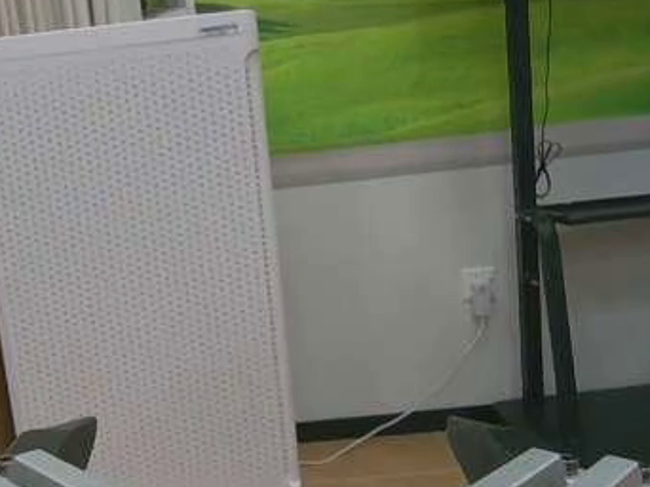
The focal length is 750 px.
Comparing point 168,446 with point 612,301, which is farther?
point 612,301

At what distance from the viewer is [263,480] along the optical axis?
1.49m

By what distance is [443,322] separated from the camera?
202.2cm

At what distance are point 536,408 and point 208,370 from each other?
3.008 ft

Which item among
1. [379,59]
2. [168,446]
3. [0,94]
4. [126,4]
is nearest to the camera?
[0,94]

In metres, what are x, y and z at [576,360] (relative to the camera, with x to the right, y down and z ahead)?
(0.664, 0.313, 2.071)

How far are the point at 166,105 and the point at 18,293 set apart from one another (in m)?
0.46

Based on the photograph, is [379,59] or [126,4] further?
[379,59]

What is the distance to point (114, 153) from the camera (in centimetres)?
136.1

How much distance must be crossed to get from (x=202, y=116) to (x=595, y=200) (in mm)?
1067

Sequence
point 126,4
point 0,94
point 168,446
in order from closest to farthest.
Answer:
point 0,94 < point 168,446 < point 126,4

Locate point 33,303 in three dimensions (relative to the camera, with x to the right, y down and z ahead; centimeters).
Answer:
(-56.4, 11.6, 138.9)

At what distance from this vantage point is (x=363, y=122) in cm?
192.3

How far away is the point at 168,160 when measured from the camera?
54.06 inches

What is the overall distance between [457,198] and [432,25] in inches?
17.20

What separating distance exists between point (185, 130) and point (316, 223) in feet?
2.13

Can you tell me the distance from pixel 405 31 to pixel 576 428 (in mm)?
1021

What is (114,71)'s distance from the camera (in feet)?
4.39

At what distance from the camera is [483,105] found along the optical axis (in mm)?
1943

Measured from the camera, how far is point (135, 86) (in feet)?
4.42

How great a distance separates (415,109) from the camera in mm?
1929

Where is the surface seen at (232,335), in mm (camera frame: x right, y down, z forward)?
(-180, 179, 1435)
